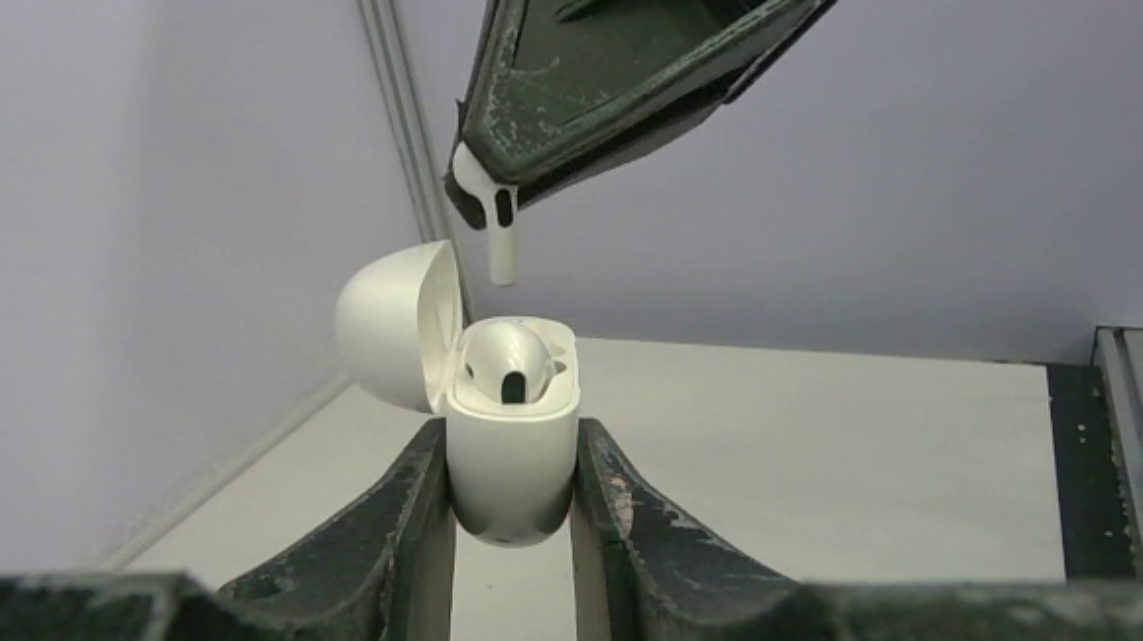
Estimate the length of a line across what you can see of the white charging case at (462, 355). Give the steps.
Real size ≈ 4.6 cm
Opposite edges: (390, 256), (569, 500)
Apparent size = √((569 - 390)² + (500 - 256)²) = 303 px
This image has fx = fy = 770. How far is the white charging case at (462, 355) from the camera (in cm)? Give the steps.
Distance from the camera = focal length × real size / apparent size = 770 × 4.6 / 303 = 11.7 cm
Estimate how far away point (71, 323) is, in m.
0.63
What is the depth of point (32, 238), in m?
0.60
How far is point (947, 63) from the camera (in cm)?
67.5
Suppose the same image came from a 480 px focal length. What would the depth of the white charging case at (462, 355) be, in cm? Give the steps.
Distance from the camera = focal length × real size / apparent size = 480 × 4.6 / 303 = 7.3 cm
